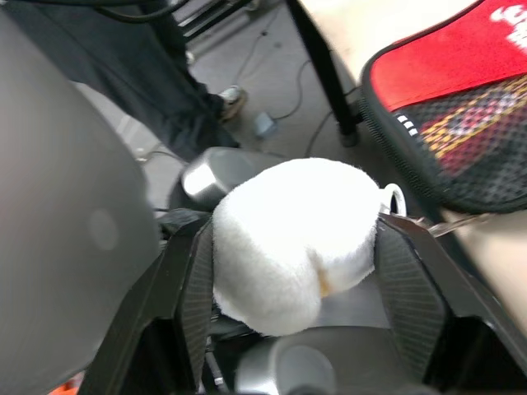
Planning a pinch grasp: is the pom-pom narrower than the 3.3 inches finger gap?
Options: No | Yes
Yes
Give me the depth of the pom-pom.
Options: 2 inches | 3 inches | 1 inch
3 inches
